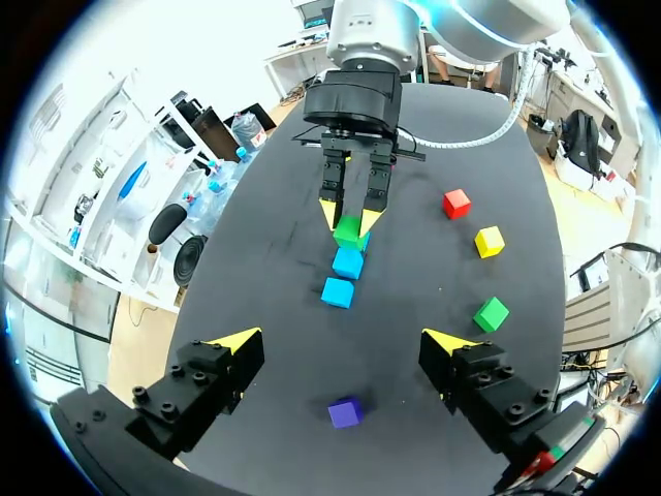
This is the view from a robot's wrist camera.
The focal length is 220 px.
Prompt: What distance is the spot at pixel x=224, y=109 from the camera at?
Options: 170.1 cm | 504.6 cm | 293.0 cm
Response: 170.1 cm

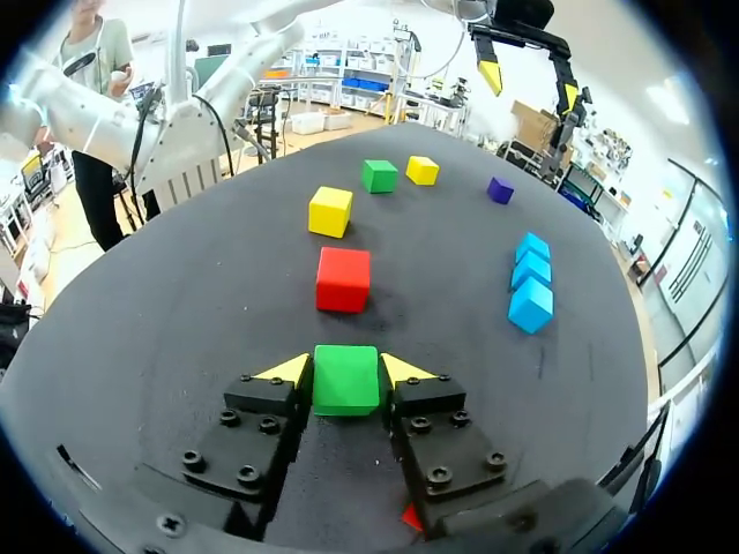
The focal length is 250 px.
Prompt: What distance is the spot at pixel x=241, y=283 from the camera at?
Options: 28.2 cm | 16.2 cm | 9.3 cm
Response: 16.2 cm

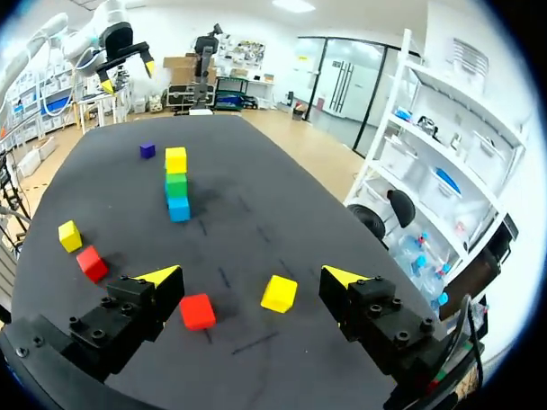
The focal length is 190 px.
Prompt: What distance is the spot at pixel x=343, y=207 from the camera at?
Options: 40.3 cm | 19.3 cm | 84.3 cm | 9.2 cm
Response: 40.3 cm

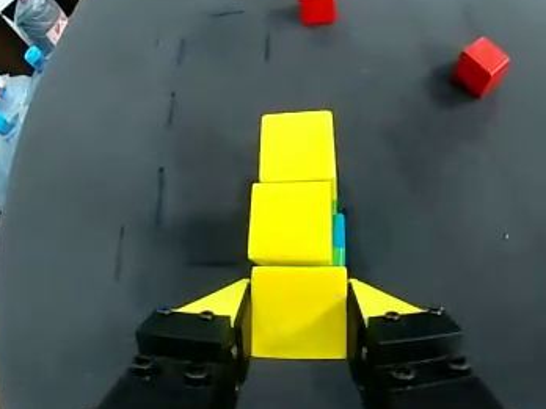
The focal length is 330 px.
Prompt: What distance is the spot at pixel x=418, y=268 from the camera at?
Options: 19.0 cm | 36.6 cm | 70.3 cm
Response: 19.0 cm

